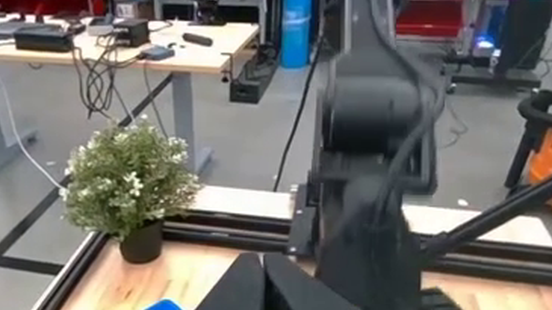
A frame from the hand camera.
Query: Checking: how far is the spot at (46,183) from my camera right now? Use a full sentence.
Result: Relative to the camera, the spot at (46,183) sits at a depth of 8.7 ft.
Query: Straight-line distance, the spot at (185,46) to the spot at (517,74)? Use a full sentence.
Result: The Euclidean distance from the spot at (185,46) to the spot at (517,74) measures 9.6 ft.
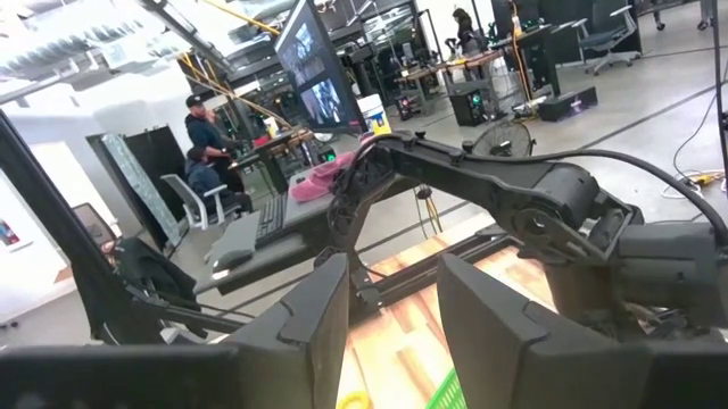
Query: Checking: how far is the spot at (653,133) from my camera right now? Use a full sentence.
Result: Relative to the camera, the spot at (653,133) sits at a depth of 9.6 ft.
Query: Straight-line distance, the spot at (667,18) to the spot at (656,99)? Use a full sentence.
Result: The Euclidean distance from the spot at (667,18) to the spot at (656,99) measures 11.2 ft.
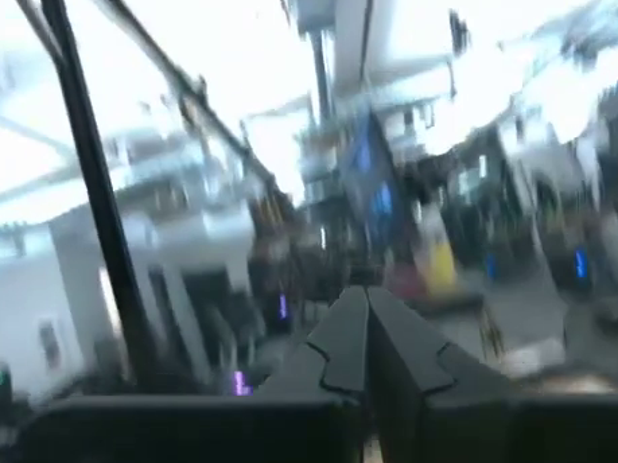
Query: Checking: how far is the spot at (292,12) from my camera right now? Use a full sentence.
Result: Relative to the camera, the spot at (292,12) sits at a depth of 10.1 ft.
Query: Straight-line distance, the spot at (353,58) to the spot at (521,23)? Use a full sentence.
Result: The Euclidean distance from the spot at (353,58) to the spot at (521,23) measures 5.4 ft.
